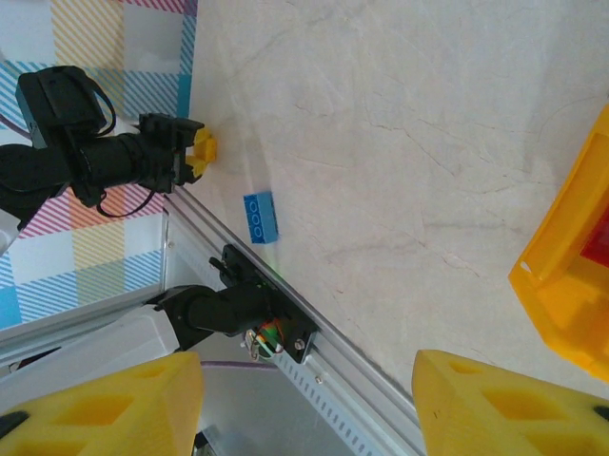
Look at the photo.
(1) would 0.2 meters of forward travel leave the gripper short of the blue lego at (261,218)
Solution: yes
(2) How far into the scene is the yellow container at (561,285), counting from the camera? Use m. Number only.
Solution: 0.237
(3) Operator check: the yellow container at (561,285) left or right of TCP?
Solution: right
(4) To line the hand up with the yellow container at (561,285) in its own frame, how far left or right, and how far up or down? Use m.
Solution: 0.165 to the right and 0.064 down
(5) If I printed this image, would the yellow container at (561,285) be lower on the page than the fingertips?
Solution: no
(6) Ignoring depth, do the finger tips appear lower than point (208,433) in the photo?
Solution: no
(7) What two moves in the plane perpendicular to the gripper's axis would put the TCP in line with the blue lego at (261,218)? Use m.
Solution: 0.051 to the left and 0.118 down
